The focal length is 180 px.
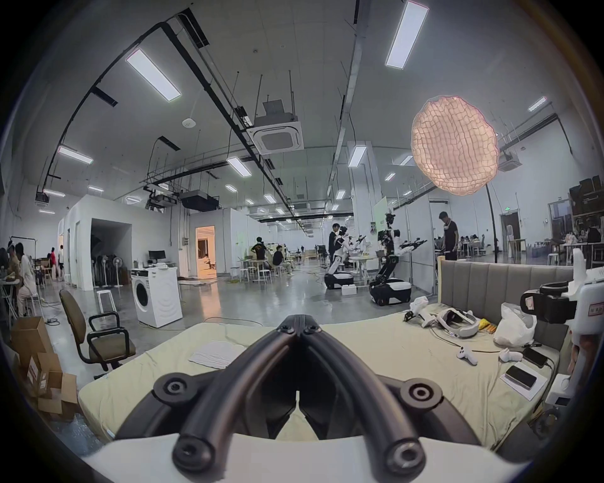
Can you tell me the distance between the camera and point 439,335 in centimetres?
70.1

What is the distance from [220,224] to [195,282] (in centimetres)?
267.1

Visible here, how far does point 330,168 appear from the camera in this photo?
7807mm

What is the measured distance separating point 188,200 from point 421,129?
7524 mm

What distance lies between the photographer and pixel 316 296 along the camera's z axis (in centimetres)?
375.6

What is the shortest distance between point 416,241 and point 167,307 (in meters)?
4.04

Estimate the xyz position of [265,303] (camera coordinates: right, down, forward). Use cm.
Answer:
(-74.1, 122.5, 338.1)

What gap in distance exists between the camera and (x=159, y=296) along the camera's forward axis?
1.91m

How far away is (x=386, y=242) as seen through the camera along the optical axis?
2830 millimetres

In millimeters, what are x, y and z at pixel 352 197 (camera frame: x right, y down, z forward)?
(1920, -1717, 6582)

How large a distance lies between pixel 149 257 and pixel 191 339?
23.352ft

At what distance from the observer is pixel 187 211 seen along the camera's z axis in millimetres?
7034

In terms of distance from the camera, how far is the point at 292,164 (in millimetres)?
7713

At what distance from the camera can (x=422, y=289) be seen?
2.92 metres

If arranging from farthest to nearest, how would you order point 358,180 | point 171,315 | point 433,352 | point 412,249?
point 358,180 > point 412,249 > point 171,315 > point 433,352

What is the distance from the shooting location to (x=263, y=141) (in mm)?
3221

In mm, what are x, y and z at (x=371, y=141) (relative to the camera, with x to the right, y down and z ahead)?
(2769, -4078, 6086)

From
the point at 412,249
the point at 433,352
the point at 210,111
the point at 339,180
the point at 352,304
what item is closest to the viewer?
the point at 433,352

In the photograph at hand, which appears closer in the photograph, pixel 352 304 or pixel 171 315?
pixel 171 315

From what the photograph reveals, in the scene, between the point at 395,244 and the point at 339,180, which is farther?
the point at 339,180

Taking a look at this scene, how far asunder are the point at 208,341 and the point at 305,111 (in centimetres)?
594.6

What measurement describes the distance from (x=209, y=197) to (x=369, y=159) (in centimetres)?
667.3

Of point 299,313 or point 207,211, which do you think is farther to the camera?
point 207,211
